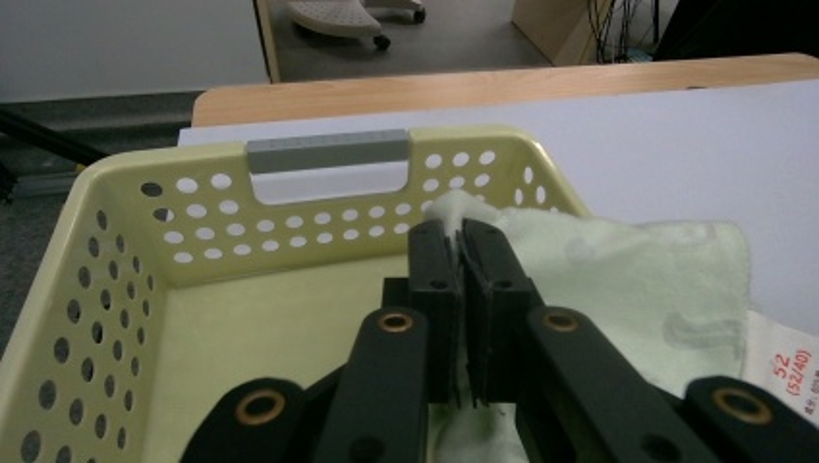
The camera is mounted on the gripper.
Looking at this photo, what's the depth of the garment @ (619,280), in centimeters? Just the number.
9.5

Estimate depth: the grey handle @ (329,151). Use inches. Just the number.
7.9

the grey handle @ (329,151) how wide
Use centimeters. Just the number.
1.5

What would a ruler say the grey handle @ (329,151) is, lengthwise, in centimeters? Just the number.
7.7

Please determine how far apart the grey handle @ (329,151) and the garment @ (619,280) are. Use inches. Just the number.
5.7

